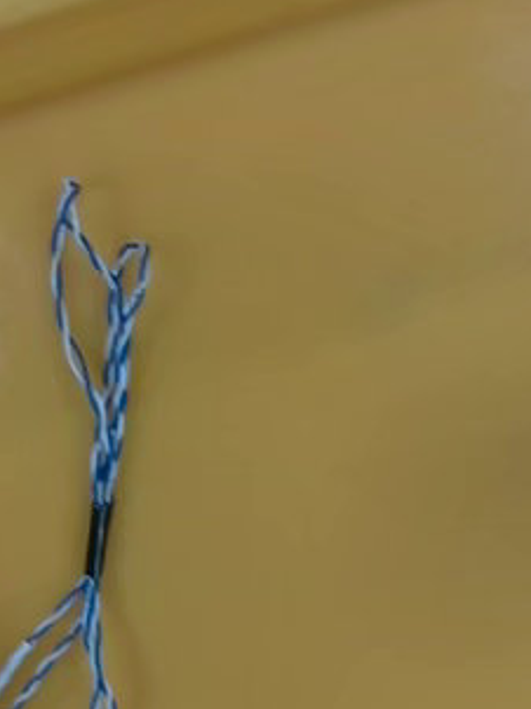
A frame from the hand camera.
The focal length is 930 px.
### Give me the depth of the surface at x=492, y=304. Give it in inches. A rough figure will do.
Approx. 9 in

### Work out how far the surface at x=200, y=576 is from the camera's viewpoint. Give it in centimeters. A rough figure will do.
Approx. 24 cm

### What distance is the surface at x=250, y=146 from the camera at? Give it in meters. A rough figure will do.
Approx. 0.22 m

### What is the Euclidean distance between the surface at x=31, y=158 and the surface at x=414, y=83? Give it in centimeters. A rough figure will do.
Approx. 9 cm

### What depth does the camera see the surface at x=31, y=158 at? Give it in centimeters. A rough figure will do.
Approx. 22 cm

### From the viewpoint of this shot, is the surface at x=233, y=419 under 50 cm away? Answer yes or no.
Yes

